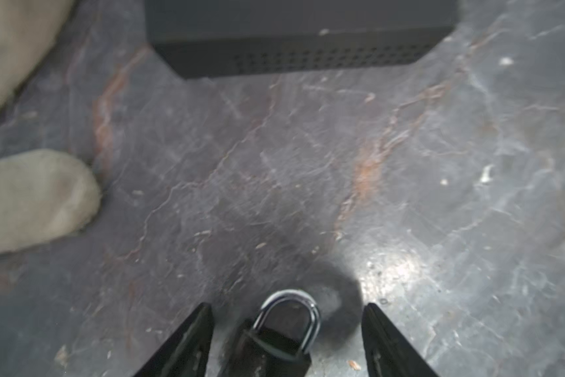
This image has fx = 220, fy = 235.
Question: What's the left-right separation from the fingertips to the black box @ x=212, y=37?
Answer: The side-to-side move that centers the gripper on the black box is 2.2 centimeters to the left.

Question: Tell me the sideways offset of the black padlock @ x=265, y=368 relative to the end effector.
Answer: The off-center distance of the black padlock from the gripper centerline is 0.7 centimeters to the left.

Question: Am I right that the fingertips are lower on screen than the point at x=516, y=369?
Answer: No.

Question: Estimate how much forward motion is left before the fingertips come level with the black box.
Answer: For the fingertips to be even with the black box, the arm must advance 2.0 centimeters.

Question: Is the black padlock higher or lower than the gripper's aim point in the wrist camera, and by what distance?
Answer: In the wrist camera image, the vertical offset of the black padlock from the gripper's pointing line is 1.0 centimeters down.

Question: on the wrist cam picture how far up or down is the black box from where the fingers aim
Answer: In the eye-in-hand camera, the up/down gap between the gripper's aim and the black box is 9.7 centimeters up.

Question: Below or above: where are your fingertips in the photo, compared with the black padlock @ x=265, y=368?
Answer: In the photo, the fingertips are above the black padlock @ x=265, y=368.

